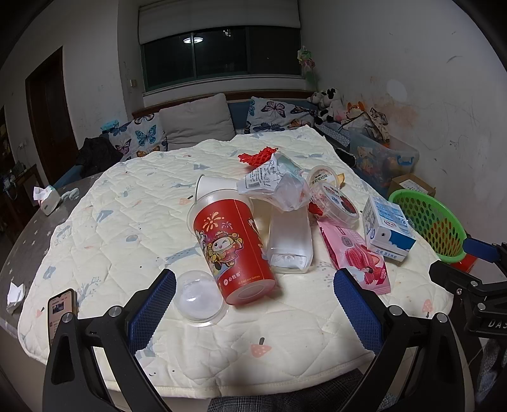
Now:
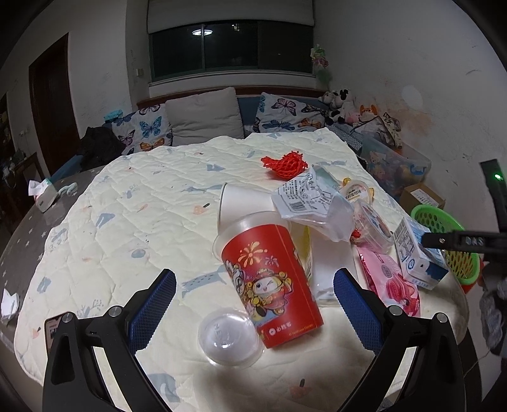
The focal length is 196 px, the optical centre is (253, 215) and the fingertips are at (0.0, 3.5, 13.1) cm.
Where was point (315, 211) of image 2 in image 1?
[267, 187]
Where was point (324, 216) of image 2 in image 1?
[273, 190]
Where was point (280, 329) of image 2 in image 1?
[231, 279]
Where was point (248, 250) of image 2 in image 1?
[209, 218]
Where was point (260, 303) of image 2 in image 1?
[217, 258]
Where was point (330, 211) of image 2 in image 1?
[279, 185]
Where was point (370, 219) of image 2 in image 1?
[330, 197]
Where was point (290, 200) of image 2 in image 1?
[251, 182]
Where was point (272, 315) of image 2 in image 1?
[225, 267]
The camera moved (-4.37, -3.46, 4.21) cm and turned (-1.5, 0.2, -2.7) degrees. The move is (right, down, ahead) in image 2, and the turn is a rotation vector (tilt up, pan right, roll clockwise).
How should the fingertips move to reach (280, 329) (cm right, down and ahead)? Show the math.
Match in image 1: (231, 279)
Lens distortion: too large to triangulate
Estimated depth ≈ 13.2 cm
Right of the camera ≈ 2.1 cm
Down from the camera ≈ 8.8 cm
Offset = (right, down, depth) - fingertips = (2.1, 8.8, 13.2) - (0.0, 3.5, 13.1) = (2.1, 5.3, 0.1) cm
If I closed now, would that point be between the fingertips? no
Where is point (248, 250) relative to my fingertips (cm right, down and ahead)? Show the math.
Match in image 1: (209, 218)
Lens distortion: small
Without the rotation = (209, 218) rotated by (1.5, -0.2, 2.7) degrees = (208, 211)
Disparity in x = 208 - 248 = -40 px
Pixels from centre = 208 - 253 = -45 px
Depth = (focal length · move right - pixels from centre · move ahead) / disparity = (196 · (-4.37) - (-45) · 4.21) / (-40) = (-856.52 - (-189.45)) / (-40) = -667.07 / (-40) = 16.7 cm
Right of the camera = (x - centre x) · depth / focal length = (248 - 253) · 16.7 / 196 = -0.4 cm
Down from the camera = (y - centre y) · depth / focal length = (250 - 215) · 16.7 / 196 = 3.0 cm
Offset = (right, down, depth) - fingertips = (-0.4, 3.0, 16.7) - (0.0, 3.5, 13.1) = (-0.4, -0.5, 3.6) cm
If I closed now, would that point be between the fingertips? no
